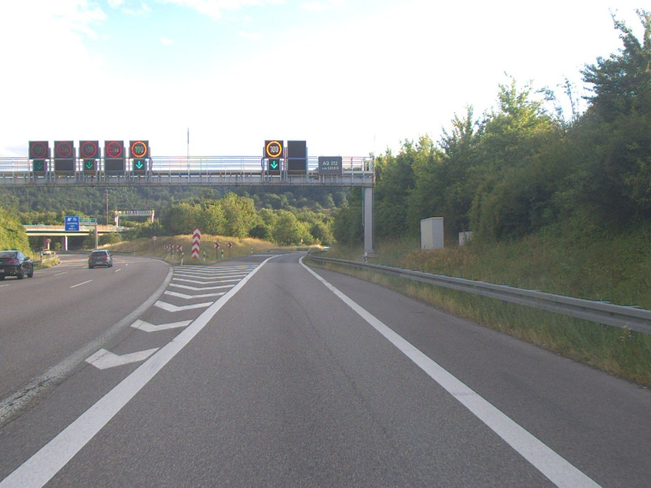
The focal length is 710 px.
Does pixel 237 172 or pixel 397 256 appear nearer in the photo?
pixel 397 256

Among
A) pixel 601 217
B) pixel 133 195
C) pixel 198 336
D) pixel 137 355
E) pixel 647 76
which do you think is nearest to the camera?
pixel 137 355

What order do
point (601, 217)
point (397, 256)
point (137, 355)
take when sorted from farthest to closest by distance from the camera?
point (397, 256)
point (601, 217)
point (137, 355)

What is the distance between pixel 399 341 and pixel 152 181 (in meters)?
42.4

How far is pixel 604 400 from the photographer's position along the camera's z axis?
764 centimetres

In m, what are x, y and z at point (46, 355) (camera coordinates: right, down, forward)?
(-3.92, 1.49, 9.86)

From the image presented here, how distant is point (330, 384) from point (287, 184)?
4456 centimetres

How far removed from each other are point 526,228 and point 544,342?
18724 mm

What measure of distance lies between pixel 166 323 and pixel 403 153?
5982 centimetres

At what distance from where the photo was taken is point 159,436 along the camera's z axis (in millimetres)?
5853

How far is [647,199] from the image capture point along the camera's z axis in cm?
1872

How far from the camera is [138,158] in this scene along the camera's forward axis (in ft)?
168

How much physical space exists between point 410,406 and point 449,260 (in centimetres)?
2568

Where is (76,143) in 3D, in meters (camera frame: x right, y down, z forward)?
(-18.03, -6.90, 50.75)

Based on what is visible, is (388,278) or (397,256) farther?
(397,256)

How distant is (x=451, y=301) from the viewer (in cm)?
1828

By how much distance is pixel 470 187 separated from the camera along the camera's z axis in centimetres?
3775

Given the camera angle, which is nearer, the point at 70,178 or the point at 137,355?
the point at 137,355

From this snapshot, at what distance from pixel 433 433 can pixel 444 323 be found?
9523 millimetres

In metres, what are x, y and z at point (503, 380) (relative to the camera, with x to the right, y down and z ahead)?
(2.15, 1.57, 8.65)

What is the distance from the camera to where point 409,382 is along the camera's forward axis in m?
8.46

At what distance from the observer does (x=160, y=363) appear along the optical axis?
9439mm

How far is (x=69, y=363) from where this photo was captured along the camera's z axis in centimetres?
934
